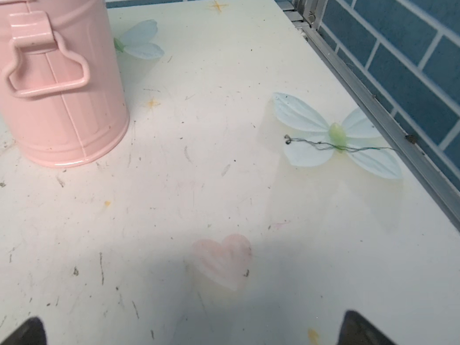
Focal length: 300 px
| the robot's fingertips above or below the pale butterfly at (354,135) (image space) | below |
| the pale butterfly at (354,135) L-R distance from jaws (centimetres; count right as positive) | +14.4 |
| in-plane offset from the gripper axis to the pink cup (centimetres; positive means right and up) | [-7.6, +6.9] |
